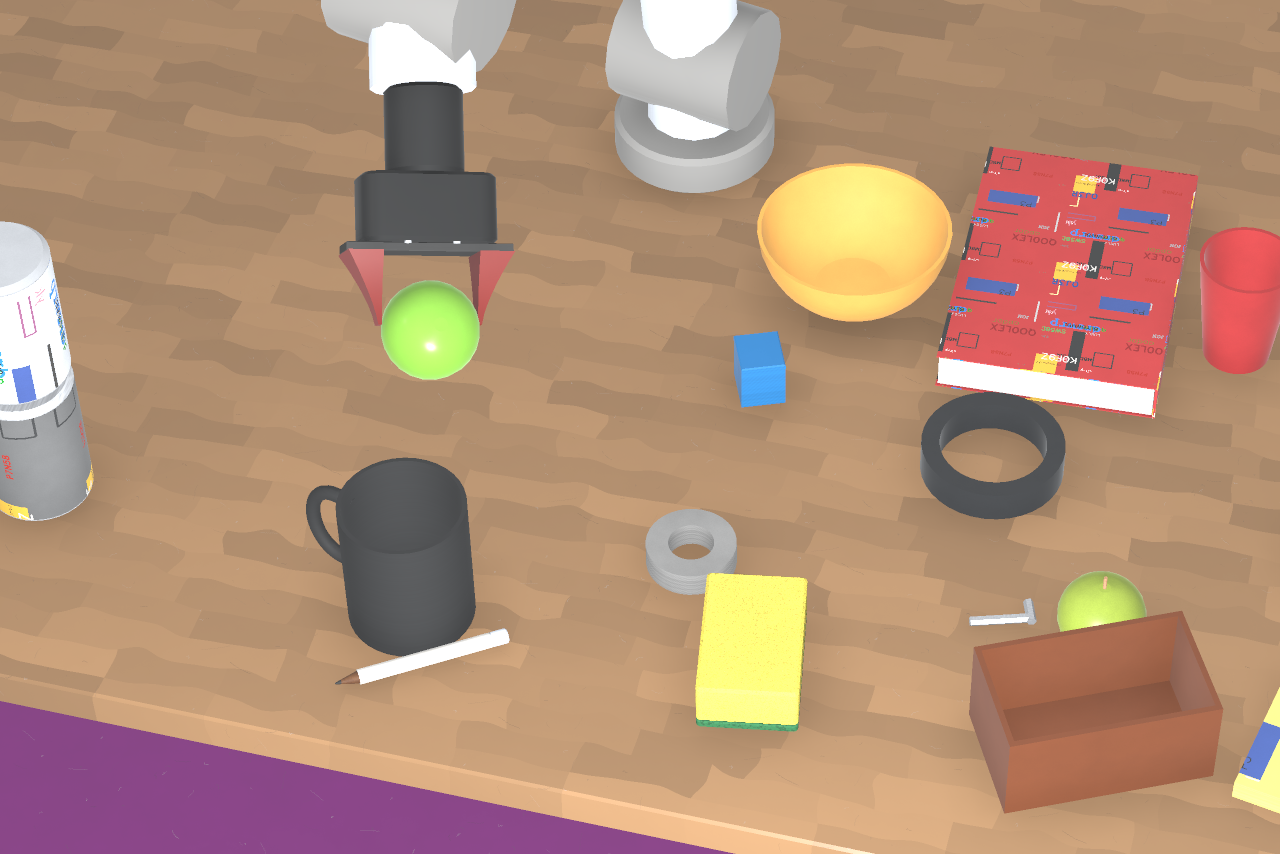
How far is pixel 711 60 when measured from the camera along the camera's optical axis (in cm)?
261.5

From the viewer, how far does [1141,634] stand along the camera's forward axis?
230.1 cm

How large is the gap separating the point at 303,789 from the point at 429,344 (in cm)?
100.7

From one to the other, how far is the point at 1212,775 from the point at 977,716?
0.517 feet

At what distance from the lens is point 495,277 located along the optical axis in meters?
2.387

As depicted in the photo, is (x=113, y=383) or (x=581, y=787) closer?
(x=581, y=787)

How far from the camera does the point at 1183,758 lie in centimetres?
226.9

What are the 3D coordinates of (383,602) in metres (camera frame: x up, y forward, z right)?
(-0.117, 2.338, -0.172)

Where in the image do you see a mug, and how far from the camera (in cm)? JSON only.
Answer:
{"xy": [405, 582], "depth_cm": 232.1}

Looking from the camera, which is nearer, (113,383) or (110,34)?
(113,383)

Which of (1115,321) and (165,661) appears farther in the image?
(1115,321)

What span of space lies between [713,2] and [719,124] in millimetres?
111

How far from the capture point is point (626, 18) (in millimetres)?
2639

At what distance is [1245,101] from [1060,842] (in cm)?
75.5

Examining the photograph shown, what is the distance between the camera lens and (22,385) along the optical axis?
7.805ft

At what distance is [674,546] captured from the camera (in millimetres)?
2436

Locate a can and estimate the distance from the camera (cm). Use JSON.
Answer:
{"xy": [44, 456], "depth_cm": 242.3}

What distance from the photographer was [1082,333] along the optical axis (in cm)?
253.6

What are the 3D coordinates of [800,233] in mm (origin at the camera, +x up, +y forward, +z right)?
(146, 2630, 121)
